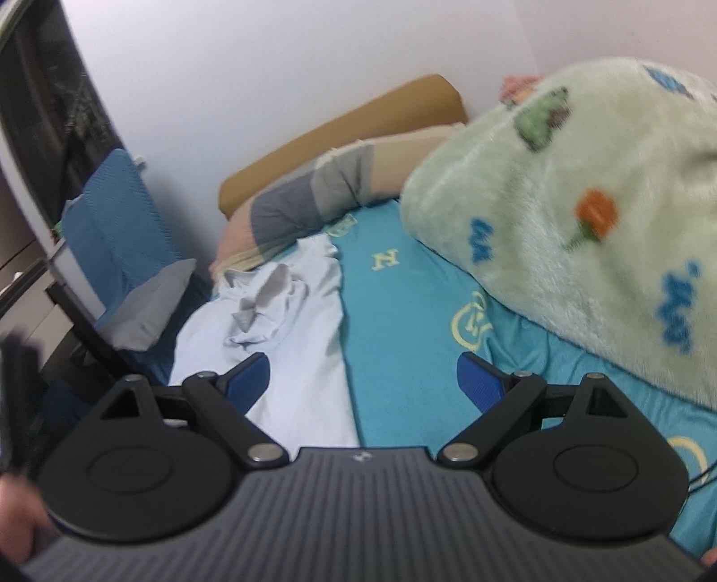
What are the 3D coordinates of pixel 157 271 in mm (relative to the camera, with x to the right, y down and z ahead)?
(-748, -29, 1037)

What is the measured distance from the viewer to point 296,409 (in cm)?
31.3

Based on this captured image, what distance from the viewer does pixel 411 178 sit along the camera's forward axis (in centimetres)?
44.1

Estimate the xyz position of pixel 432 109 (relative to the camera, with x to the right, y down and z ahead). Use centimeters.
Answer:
(19.8, -50.0, 87.7)

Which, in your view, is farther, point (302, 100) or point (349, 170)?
point (302, 100)

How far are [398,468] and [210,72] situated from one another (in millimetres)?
1243

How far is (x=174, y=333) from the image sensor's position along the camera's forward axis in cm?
89.5

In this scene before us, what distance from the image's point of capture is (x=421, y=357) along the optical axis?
1.105ft

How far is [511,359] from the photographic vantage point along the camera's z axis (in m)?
0.289

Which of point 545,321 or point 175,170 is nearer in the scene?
point 545,321

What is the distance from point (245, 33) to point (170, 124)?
1.408 feet

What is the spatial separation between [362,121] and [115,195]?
35.32 inches

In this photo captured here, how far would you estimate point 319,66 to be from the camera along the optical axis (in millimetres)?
909

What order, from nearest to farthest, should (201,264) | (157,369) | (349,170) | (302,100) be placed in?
1. (349,170)
2. (157,369)
3. (302,100)
4. (201,264)

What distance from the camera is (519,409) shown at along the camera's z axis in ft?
0.233

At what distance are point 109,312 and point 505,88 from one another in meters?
1.721

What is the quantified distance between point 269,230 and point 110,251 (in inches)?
34.26

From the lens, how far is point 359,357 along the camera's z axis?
37.0 centimetres

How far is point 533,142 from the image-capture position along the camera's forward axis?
0.284m

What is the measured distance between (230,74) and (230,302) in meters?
0.820

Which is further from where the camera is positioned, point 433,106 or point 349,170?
point 433,106

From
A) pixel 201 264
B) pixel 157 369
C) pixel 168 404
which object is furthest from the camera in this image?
pixel 201 264

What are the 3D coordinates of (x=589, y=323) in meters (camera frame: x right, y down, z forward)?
(0.194, 0.038, 0.239)
